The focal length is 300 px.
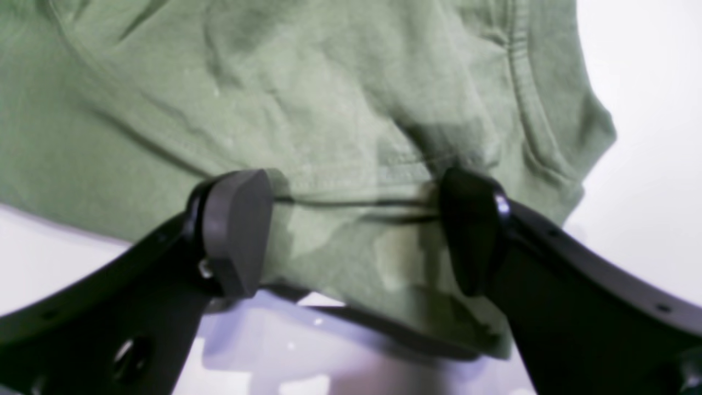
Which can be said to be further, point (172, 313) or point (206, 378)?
point (206, 378)

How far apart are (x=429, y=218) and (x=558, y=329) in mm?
50

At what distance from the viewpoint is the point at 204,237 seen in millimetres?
73

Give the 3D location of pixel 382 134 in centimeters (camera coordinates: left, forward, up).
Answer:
(-1.1, 10.7, 2.3)

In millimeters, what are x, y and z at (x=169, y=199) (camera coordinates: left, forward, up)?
(67, 109, -1)

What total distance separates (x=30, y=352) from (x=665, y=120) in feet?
0.578

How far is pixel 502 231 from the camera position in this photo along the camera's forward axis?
73 millimetres

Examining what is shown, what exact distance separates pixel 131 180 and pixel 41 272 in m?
0.072

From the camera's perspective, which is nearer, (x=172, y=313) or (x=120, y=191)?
(x=172, y=313)

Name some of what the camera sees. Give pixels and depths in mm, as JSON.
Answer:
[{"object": "stitched hem", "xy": [357, 175], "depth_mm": 103}]

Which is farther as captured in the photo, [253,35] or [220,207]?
[253,35]

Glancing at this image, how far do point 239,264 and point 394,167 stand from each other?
2.27 inches

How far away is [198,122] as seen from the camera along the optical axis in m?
0.111

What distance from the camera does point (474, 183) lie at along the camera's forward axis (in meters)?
0.083

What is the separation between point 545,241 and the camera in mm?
65

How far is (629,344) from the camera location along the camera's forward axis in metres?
0.049

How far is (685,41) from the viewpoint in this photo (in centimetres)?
10.3

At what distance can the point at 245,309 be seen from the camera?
12.1 centimetres
